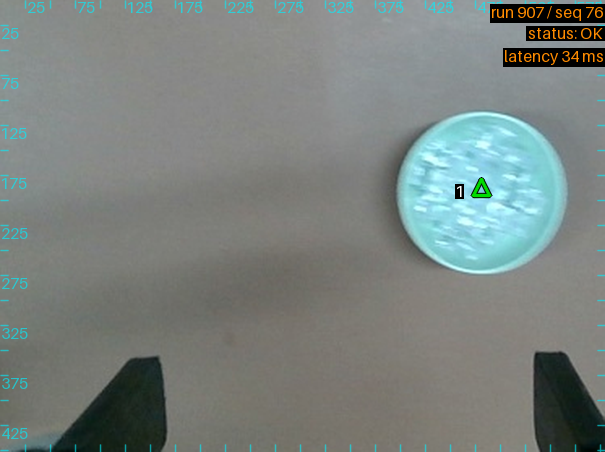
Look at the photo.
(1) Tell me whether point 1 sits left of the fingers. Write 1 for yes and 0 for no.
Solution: 0
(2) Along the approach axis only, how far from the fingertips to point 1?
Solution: Measured along the approach axis, the fingertips are short of point 1 by 14.8 in.
